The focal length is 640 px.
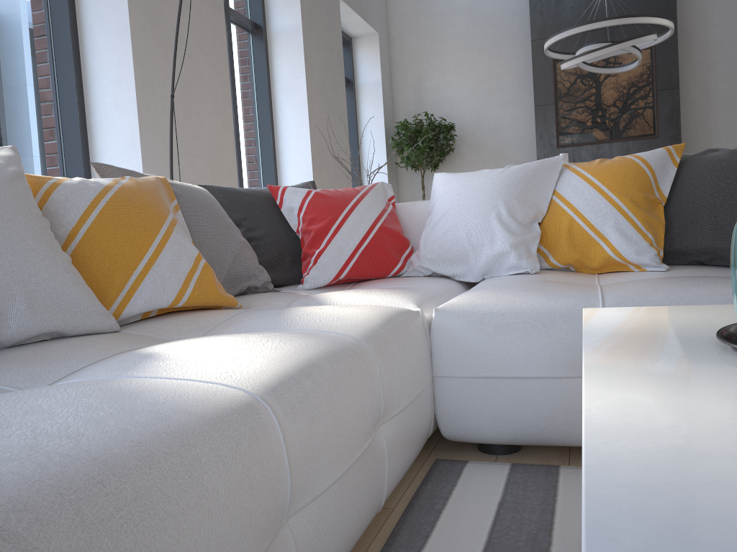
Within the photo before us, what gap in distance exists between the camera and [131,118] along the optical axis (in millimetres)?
3415

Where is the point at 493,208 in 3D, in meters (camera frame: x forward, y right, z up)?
(2.17, 0.42, 0.23)

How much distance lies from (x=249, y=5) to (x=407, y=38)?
2.91 m

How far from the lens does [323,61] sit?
594 cm

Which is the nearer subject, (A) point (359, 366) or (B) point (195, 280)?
(A) point (359, 366)

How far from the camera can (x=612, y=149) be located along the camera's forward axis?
7.04m

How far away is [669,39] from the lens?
22.2 feet

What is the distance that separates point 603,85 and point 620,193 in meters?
5.58

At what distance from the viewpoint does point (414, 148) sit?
25.6 feet

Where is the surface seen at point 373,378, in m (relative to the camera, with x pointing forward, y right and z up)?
(1.18, 0.01, -0.19)

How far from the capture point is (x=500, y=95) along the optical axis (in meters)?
7.68

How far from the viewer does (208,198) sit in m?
2.03

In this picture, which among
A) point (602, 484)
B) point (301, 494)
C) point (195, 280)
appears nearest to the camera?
point (602, 484)

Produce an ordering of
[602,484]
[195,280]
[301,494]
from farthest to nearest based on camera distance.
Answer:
[195,280] → [301,494] → [602,484]

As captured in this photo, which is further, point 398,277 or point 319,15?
point 319,15

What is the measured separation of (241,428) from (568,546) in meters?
0.72

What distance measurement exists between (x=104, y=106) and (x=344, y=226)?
194cm

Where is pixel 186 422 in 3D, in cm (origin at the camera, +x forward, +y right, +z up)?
(70, -20, -16)

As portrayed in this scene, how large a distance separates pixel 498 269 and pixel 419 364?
2.51ft

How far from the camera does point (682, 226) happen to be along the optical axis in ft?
6.55

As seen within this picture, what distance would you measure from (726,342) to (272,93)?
17.6 ft

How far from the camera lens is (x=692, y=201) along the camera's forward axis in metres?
2.00

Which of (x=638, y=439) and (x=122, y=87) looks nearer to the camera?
(x=638, y=439)
